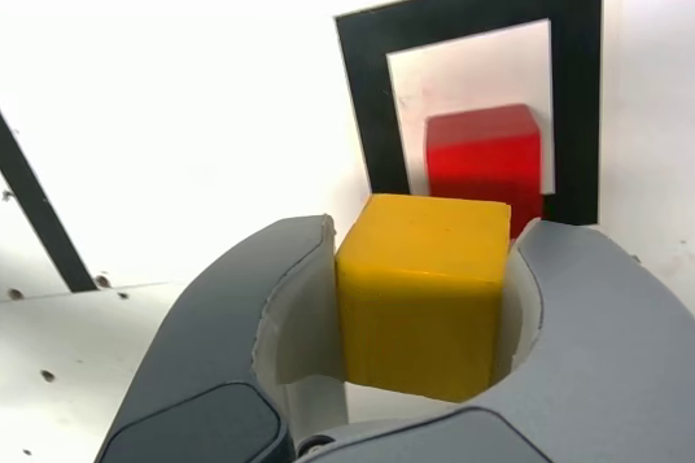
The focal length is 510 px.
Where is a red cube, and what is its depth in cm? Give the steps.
Pixel: (484, 160)
Endpoints: (427, 170), (541, 170)
Size in the image = 541 - 427 = 114 px
True size ≈ 3.9 cm
Distance = focal length * true size / size in the image = 510 * 3.9 / 114 = 17.4 cm
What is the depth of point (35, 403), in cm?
36.2
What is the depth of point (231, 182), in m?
0.245
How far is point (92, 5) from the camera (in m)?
0.213
